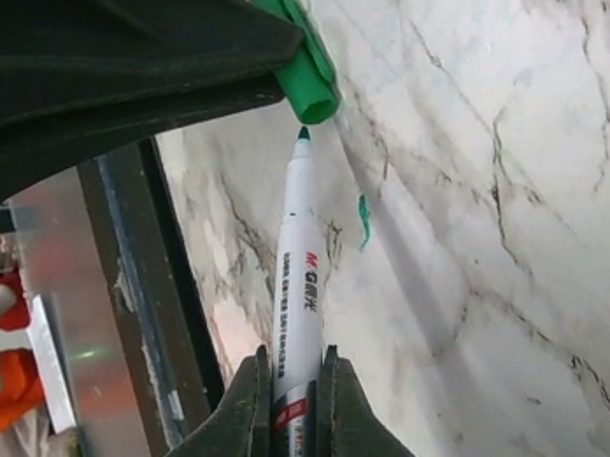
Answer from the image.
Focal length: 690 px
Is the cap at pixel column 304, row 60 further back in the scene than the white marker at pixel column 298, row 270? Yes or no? Yes.
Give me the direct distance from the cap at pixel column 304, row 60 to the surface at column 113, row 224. Approximately 25.5 cm.
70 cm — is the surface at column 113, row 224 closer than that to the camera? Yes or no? Yes.
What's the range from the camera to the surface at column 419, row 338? Approximately 17.1 cm.
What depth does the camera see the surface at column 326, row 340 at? Approximately 21.3 cm.
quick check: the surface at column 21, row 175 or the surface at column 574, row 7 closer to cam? The surface at column 574, row 7.
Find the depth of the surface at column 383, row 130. Approximately 17.3 cm.
